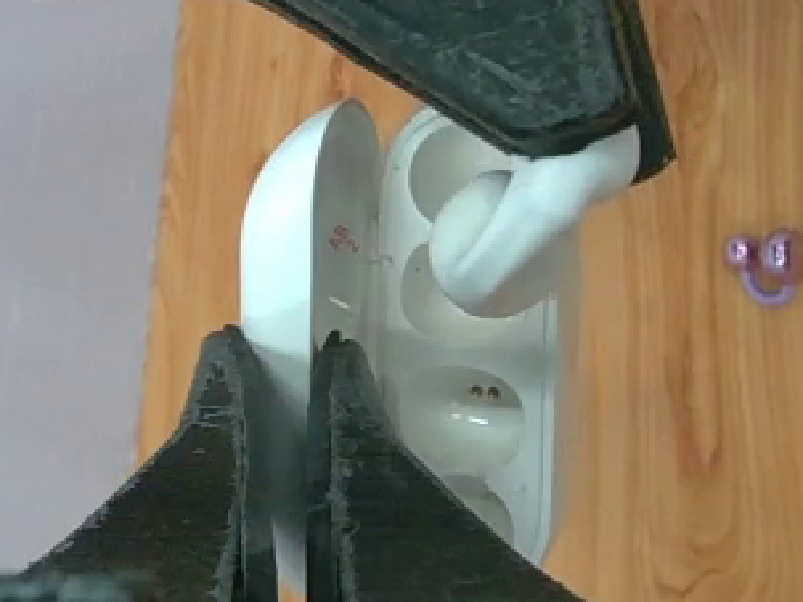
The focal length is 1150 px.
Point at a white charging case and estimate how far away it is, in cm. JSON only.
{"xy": [337, 279], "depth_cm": 13.9}
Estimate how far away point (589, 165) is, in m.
0.117
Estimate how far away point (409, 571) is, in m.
0.078
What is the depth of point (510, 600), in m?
0.073
